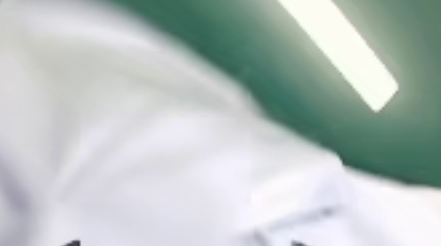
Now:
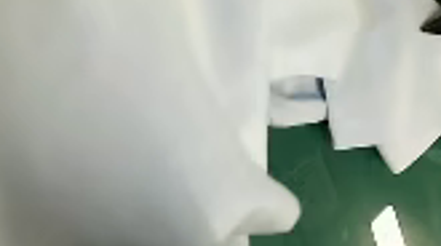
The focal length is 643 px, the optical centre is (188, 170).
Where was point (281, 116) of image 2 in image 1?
out of view
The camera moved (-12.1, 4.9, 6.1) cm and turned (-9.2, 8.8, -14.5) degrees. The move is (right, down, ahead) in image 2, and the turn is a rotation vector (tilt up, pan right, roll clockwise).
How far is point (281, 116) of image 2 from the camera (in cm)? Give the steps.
Match in image 1: out of view, so can't triangulate
Estimated depth ≈ 40.6 cm
